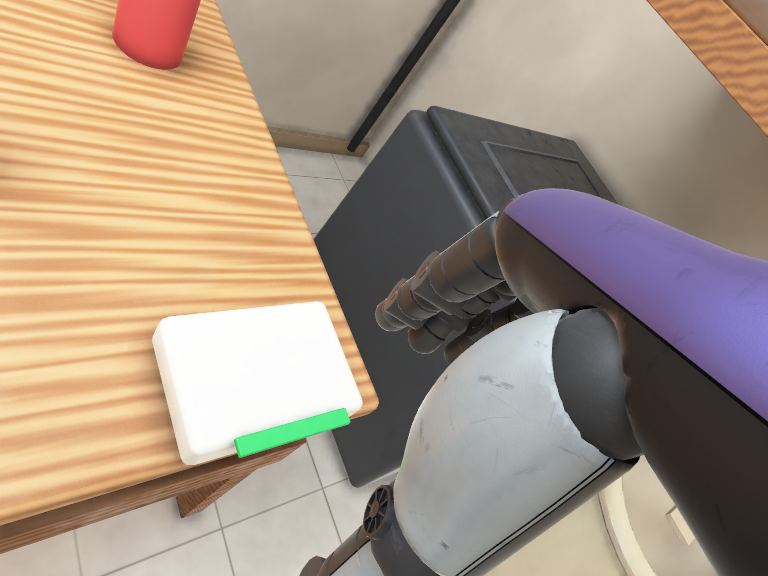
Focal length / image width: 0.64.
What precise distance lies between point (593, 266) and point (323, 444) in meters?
1.46

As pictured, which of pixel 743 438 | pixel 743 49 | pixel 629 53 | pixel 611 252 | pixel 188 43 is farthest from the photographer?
pixel 629 53

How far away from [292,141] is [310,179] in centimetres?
18.1

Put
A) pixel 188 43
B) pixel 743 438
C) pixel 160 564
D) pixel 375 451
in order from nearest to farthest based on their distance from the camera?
pixel 743 438 < pixel 188 43 < pixel 160 564 < pixel 375 451

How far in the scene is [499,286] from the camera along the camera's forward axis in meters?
0.29

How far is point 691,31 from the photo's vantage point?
27.06 inches

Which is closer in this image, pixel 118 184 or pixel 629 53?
pixel 118 184

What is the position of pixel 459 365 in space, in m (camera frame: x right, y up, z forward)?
(0.022, -0.022, 0.142)

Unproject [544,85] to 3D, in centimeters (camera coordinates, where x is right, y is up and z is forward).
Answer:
(53.8, 67.9, 165.9)

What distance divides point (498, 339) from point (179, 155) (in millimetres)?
735

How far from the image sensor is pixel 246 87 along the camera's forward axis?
0.93 meters

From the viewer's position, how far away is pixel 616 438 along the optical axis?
11.6 cm

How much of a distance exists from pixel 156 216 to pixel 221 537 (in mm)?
898

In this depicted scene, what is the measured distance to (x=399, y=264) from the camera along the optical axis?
122.9cm

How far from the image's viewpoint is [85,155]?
661 mm

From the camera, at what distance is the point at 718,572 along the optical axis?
9.0cm

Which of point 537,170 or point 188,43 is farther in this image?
point 537,170

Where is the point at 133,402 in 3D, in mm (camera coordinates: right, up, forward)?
(-269, -123, 532)

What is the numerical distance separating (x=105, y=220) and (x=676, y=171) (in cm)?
140.7

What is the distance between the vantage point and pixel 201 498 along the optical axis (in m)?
1.07

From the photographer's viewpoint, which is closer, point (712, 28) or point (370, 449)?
point (712, 28)

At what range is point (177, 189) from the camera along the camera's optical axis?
714 millimetres

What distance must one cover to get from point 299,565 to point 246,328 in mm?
960
